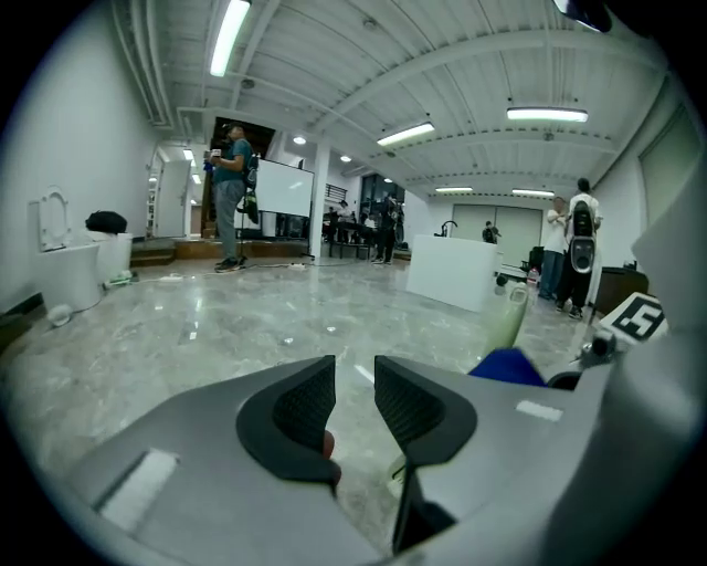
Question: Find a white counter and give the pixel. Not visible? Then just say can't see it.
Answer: column 452, row 271

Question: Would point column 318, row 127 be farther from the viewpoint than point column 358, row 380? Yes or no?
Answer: Yes

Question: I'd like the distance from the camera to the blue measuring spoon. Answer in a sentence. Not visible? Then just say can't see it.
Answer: can't see it

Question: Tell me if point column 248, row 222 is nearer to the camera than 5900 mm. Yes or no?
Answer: Yes

